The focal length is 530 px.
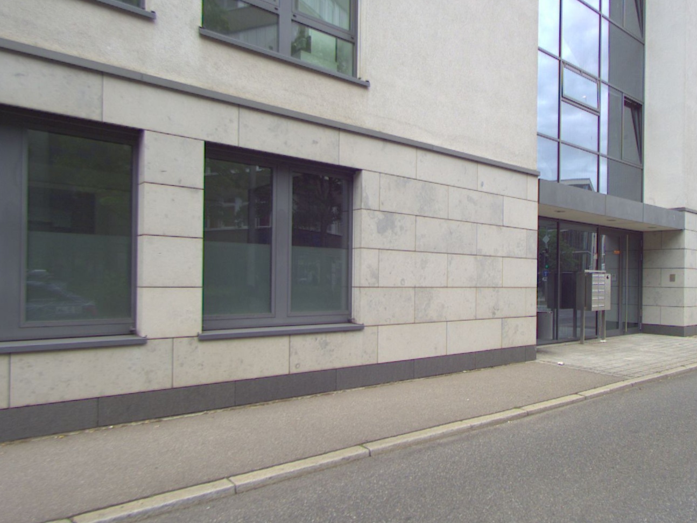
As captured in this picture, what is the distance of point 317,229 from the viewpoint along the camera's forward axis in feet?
22.9

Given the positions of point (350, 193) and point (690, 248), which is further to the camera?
point (690, 248)

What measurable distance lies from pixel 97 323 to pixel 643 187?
14.2 metres

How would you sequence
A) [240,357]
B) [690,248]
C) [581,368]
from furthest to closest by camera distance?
[690,248] → [581,368] → [240,357]

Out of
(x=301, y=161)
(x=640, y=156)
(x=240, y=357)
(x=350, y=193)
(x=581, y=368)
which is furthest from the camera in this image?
(x=640, y=156)

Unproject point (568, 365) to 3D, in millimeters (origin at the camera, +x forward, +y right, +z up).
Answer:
(8480, 3621, -1660)

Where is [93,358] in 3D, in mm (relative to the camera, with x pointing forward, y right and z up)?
(5198, -2355, -877)

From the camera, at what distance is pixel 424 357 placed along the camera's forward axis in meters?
7.66

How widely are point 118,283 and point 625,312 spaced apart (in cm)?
1266

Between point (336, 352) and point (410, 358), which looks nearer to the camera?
point (336, 352)

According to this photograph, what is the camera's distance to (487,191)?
857 cm

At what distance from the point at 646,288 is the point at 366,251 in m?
10.8

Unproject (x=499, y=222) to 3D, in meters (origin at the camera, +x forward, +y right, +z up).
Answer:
(8.73, 2.52, 0.62)

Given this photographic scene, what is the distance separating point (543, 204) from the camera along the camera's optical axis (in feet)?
33.1

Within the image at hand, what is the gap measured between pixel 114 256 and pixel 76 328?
0.75 m

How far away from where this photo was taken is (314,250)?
693 centimetres

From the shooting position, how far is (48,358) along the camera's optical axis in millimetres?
5003

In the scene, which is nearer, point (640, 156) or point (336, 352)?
point (336, 352)

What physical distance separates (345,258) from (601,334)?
8.55 meters

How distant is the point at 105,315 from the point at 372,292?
3.16 metres

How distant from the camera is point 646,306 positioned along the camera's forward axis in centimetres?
1417

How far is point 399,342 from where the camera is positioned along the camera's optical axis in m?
7.41

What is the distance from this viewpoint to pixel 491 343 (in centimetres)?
858
